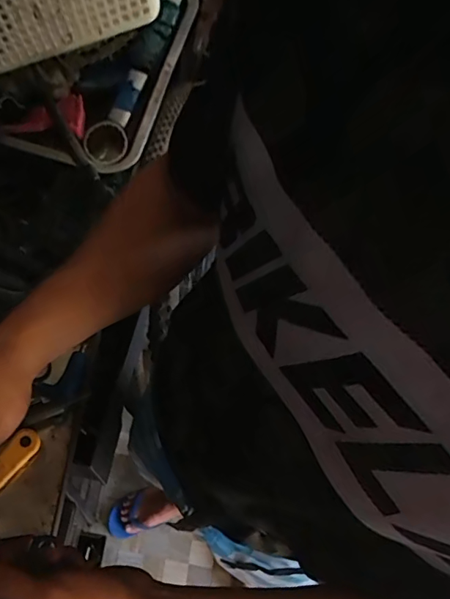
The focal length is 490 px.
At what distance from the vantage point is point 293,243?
241mm

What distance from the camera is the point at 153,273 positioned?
0.421 m

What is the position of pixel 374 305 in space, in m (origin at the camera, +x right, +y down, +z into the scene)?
(0.055, 0.008, 0.221)

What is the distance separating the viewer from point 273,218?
24.7 cm

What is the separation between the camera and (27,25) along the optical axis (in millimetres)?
512

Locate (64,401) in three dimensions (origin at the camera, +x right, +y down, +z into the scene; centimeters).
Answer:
(-17.6, 11.4, 50.0)

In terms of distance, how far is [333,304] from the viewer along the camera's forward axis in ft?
0.773

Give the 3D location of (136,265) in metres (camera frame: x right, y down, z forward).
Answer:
(-0.075, -0.021, 0.405)

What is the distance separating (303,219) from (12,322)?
0.624 feet

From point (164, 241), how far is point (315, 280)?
0.204 meters

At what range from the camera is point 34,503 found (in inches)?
18.34

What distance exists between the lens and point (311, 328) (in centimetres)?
24.8

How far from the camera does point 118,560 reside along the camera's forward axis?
3.861 ft

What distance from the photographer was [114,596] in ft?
0.852
